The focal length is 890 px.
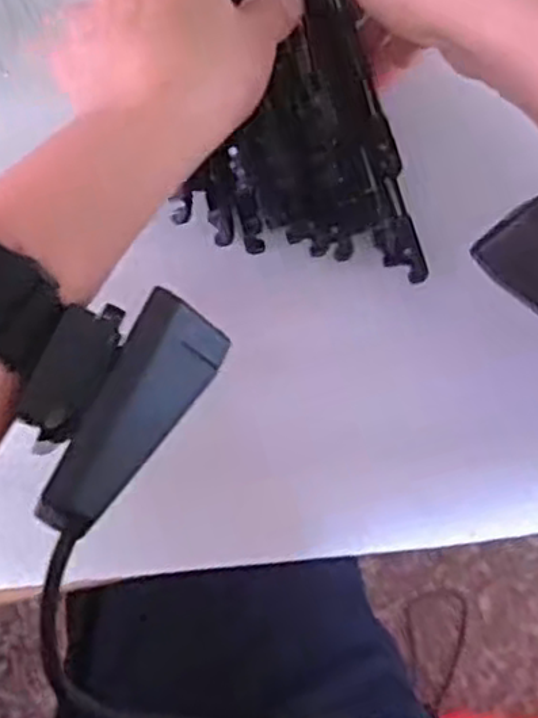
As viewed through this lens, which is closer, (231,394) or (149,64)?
(149,64)

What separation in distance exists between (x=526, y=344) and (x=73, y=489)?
202 mm

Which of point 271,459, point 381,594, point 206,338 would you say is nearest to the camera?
point 206,338

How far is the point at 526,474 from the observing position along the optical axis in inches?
14.21

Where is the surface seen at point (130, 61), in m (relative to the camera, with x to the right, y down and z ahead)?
(-0.046, -0.100, 0.285)

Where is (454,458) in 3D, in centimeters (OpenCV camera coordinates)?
(7.0, 3.6, 35.7)

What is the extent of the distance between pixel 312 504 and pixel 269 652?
0.16 meters

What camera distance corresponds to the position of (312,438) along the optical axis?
344 mm

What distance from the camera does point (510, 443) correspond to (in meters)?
0.36

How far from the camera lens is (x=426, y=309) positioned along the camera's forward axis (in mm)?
365

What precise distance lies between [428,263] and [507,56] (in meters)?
0.09

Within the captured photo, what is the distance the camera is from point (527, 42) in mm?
299

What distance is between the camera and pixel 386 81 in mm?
385

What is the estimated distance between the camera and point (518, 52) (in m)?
0.30

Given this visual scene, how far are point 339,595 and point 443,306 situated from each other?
0.19 metres

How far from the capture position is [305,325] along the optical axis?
35.7 centimetres

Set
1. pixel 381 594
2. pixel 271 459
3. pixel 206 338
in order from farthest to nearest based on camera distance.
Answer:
pixel 381 594 > pixel 271 459 > pixel 206 338

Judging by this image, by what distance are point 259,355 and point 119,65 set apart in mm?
124

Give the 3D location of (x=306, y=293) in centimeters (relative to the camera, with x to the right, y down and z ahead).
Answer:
(1.5, -2.7, 36.4)

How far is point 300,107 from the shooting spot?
0.36 metres

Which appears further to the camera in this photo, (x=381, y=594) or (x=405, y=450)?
(x=381, y=594)

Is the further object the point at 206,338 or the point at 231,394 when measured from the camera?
the point at 231,394

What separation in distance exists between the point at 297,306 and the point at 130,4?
13.5 cm
